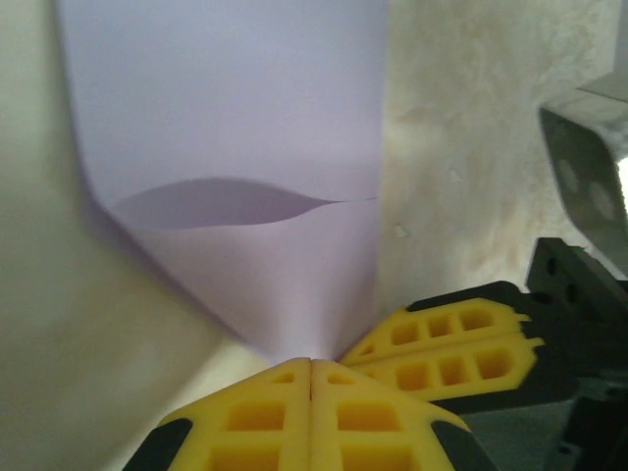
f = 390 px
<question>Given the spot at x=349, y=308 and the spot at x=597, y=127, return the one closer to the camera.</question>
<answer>The spot at x=597, y=127.</answer>
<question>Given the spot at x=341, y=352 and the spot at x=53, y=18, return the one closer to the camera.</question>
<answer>The spot at x=53, y=18.</answer>
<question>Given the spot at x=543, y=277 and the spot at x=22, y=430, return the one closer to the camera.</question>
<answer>The spot at x=22, y=430.</answer>
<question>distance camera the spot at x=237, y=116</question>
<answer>9.7 cm, roughly.</answer>
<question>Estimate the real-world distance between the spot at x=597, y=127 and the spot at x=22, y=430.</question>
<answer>About 13.4 cm.</answer>
